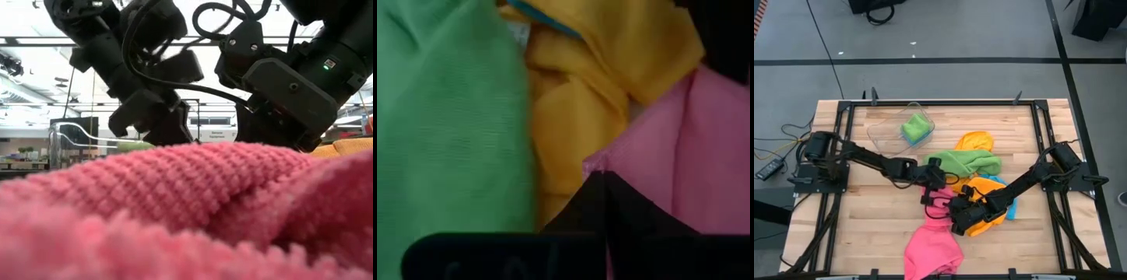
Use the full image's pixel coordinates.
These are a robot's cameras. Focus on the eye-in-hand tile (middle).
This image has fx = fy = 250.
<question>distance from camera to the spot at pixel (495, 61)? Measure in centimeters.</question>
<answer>Around 12.9 cm</answer>
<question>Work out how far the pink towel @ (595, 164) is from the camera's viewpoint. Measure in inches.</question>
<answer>Around 4.3 in</answer>
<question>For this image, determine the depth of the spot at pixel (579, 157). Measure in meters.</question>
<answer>Around 0.139 m</answer>
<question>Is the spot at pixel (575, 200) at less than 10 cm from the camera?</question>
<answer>Yep</answer>
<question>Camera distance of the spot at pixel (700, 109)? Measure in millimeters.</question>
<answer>Around 112 mm</answer>
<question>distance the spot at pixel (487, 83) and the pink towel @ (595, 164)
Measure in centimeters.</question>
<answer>Around 6.6 cm</answer>
